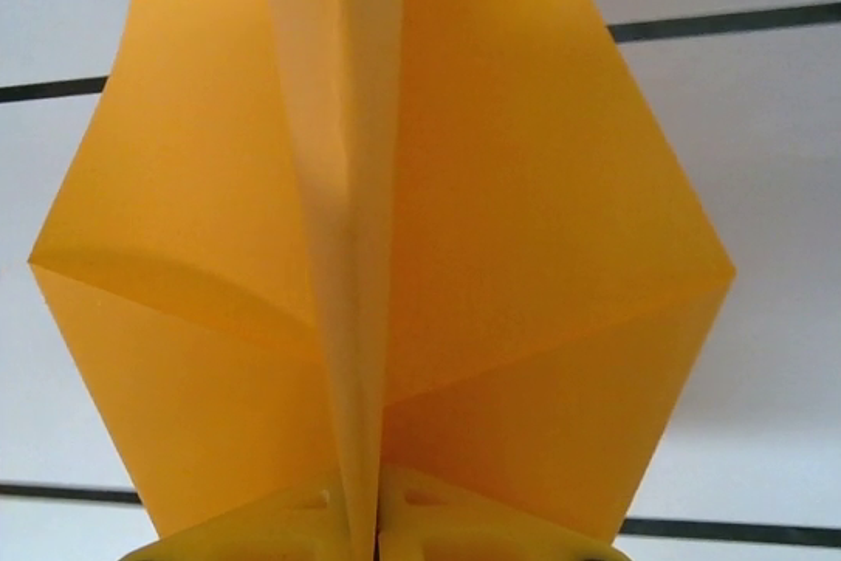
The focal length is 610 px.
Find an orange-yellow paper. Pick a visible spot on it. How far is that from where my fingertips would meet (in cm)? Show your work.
Where the fingertips would meet: pixel (367, 499), depth ~ 9.3 cm
Orange-yellow paper: pixel (487, 329), depth ~ 8.2 cm
Forward = object depth - fingertip depth = 8.2 - 9.3 = -1.1 cm
Right of the fingertips ~ 1.6 cm
Down from the fingertips ~ -2.7 cm
Distance = sqrt(forward**2 + right**2 + down**2) = sqrt((-1.1)**2 + 1.6**2 + (-2.7)**2) = 3.3 cm
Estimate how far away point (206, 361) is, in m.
0.086
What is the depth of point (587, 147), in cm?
8.4
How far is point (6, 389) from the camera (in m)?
0.154
